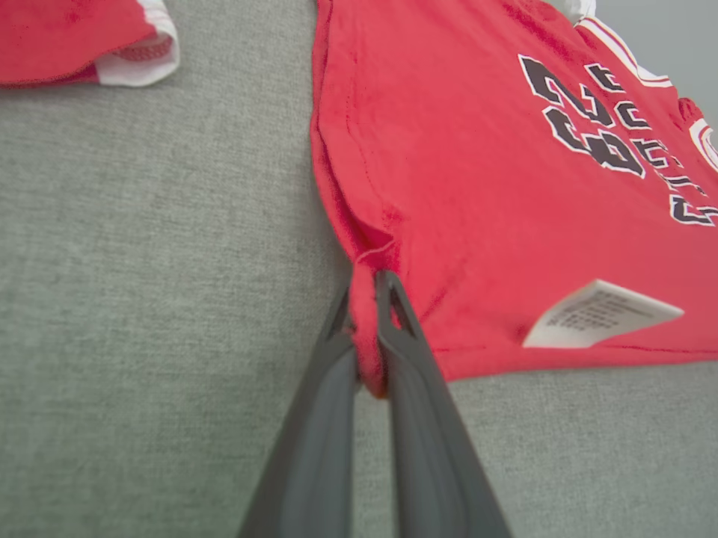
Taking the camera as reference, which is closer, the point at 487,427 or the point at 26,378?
the point at 26,378

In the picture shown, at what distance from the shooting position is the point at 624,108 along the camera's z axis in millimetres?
279

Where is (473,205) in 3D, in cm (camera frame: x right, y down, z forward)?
(5.2, -2.9, 16.4)

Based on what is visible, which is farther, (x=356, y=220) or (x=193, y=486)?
(x=356, y=220)

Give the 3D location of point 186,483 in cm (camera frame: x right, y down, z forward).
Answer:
(-4.5, 5.6, 9.8)

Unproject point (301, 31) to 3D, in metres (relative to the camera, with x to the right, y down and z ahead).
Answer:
(-0.027, -0.113, 0.172)

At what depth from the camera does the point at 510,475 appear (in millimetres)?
128

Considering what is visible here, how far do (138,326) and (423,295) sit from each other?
0.089 meters

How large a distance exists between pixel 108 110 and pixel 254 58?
0.061 m

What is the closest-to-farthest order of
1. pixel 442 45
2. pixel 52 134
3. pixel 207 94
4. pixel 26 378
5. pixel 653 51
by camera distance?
1. pixel 26 378
2. pixel 52 134
3. pixel 207 94
4. pixel 442 45
5. pixel 653 51

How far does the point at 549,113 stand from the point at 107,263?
0.798 feet

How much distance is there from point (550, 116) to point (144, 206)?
8.88 inches

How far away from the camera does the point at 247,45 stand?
15.5 cm

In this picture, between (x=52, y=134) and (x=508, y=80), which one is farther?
(x=508, y=80)

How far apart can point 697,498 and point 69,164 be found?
290 mm

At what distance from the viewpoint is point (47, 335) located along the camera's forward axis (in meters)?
0.098

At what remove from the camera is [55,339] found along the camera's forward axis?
0.323 feet

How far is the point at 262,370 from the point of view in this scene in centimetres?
11.3

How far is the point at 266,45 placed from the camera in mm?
159

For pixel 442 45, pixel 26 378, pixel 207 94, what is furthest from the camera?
pixel 442 45

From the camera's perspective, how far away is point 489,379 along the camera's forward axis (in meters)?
0.139

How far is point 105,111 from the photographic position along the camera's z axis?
122 millimetres

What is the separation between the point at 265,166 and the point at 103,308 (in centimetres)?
6.8
